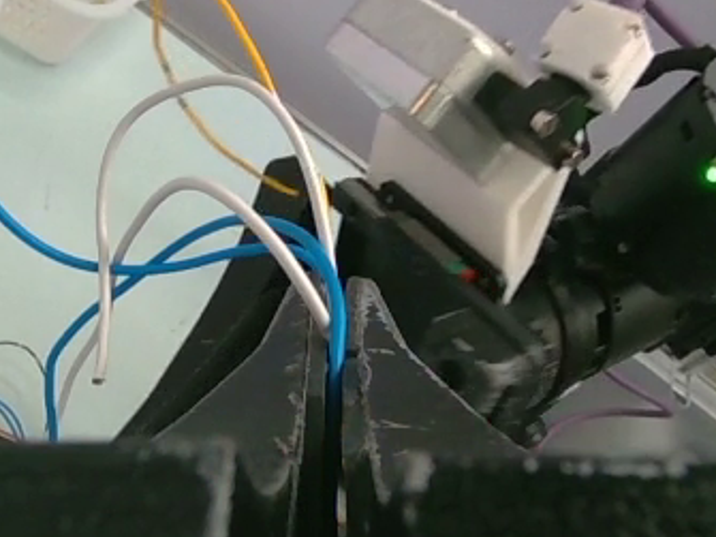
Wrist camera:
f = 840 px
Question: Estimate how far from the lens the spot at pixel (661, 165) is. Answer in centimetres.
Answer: Its depth is about 23.4 centimetres.

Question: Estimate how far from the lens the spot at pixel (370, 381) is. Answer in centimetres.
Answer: Its depth is about 9.7 centimetres.

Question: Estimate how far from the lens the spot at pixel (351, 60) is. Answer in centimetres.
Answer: Its depth is about 19.8 centimetres.

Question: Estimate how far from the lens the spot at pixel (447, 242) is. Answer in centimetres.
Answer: Its depth is about 22.7 centimetres.

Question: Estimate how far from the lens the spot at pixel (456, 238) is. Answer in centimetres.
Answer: Its depth is about 22.5 centimetres.

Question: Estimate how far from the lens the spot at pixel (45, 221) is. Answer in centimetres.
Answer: Its depth is about 61.8 centimetres.

